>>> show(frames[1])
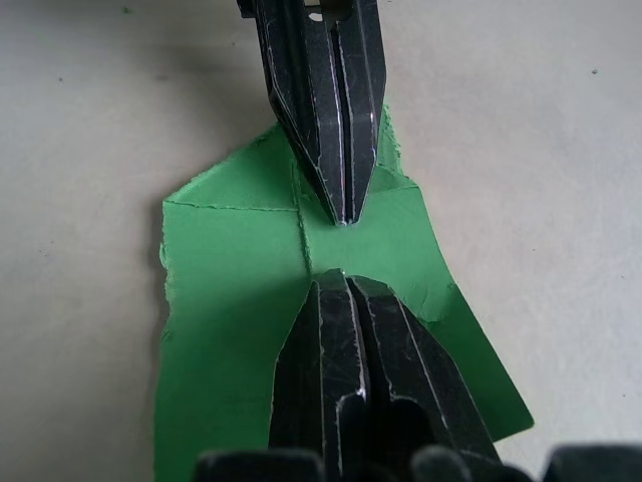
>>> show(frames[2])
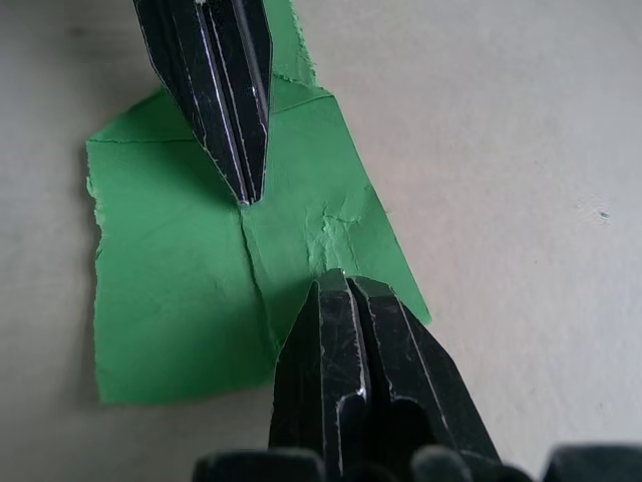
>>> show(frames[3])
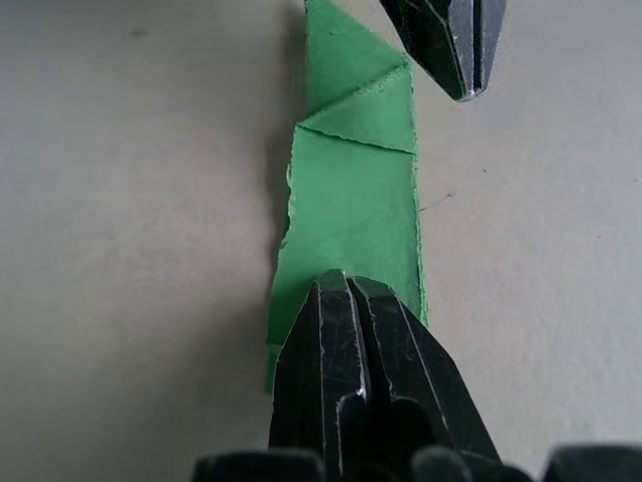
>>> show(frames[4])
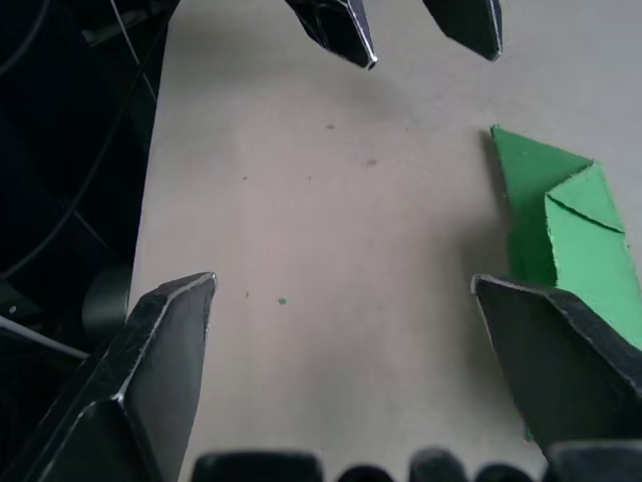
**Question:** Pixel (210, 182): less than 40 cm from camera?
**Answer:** yep

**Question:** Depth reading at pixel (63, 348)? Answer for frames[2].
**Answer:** Somewhere near 9.2 cm.

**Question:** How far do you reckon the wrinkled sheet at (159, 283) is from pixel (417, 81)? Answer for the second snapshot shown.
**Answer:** 10.7 cm

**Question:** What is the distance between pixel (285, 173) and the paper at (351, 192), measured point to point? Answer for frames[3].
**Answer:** About 2.1 cm apart.

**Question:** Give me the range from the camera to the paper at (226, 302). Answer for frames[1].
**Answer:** 9.9 cm.

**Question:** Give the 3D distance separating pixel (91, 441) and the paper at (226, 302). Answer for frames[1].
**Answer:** About 4.0 cm.

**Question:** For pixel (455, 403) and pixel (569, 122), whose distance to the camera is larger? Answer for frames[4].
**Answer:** My answer is pixel (569, 122).

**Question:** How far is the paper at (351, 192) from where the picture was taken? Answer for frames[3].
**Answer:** 11.8 cm or so.

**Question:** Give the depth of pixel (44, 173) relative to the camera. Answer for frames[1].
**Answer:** I'd say 10.7 cm.

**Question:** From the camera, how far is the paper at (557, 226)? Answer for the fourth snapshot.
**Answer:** That's 14.9 cm.

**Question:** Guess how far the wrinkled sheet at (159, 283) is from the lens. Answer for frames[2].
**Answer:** Maybe 9.9 cm.

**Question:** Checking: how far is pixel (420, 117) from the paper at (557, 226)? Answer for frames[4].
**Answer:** The distance is about 10.3 cm.

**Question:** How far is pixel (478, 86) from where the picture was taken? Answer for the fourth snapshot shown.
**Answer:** Close to 23.1 cm.

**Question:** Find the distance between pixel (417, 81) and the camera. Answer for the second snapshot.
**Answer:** Looks like 13.8 cm.

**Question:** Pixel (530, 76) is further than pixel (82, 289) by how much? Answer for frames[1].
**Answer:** About 5.9 cm further away.

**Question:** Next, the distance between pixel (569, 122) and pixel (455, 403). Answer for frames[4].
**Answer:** ~15.9 cm

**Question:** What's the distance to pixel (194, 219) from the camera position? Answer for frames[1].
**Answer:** 10.7 cm.

